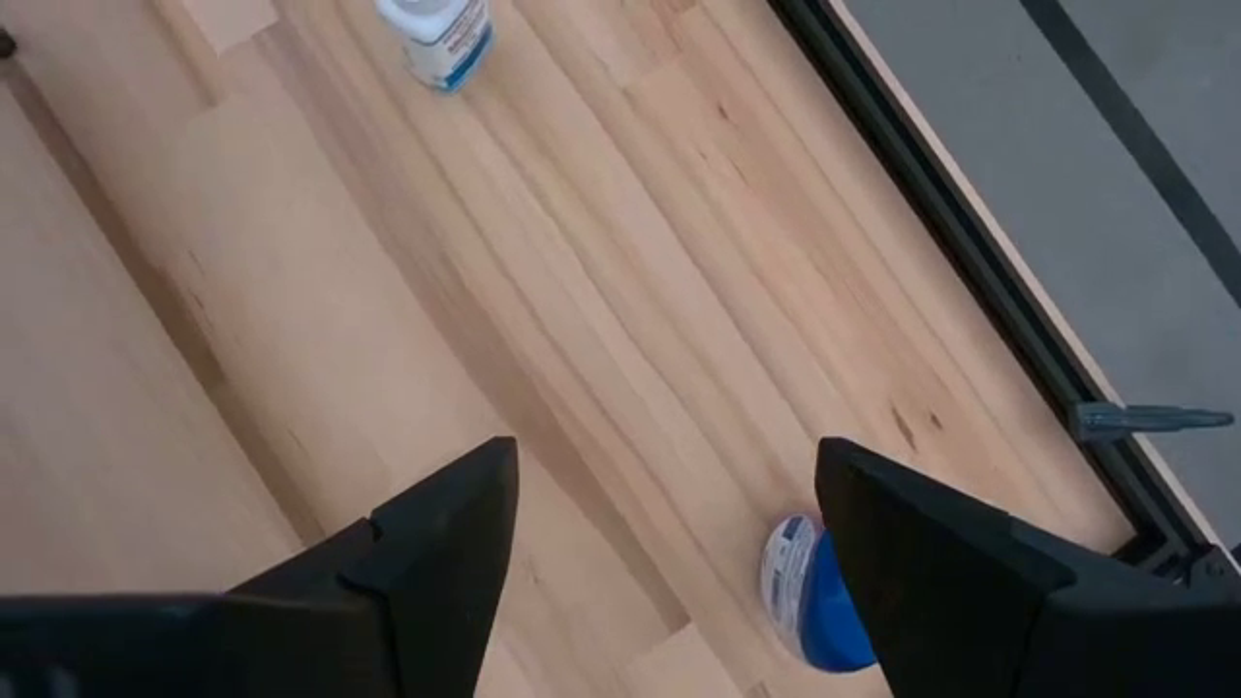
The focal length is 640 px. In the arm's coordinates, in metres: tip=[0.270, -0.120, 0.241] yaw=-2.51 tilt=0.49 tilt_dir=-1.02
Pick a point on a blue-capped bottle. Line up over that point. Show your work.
Blue-capped bottle: at (809, 574)
Going straight down, the gripper lands at: (616, 442)
Offset right in the image: about 0.088 m
Offset up in the image: about -0.059 m
Image right, in the arm's axes = (cos(yaw), sin(yaw)) = (cos(-2.51), sin(-2.51)) = (-0.807, -0.590)
Image up, in the arm's axes = (-sin(yaw), cos(yaw)) = (0.590, -0.807)
Move = offset right * image right + offset up * image up = 0.088 * (-0.807, -0.590) + (-0.059) * (0.590, -0.807) = (-0.106, -0.004) m
Target = tip + move = (0.270, -0.120) + (-0.106, -0.004) = (0.164, -0.124) m
Length of the move = sqrt((-0.106)^2 + (-0.004)^2) = 0.106 m
Lined up already (within 0.02 m)? 0.106 >= 0.02, so no
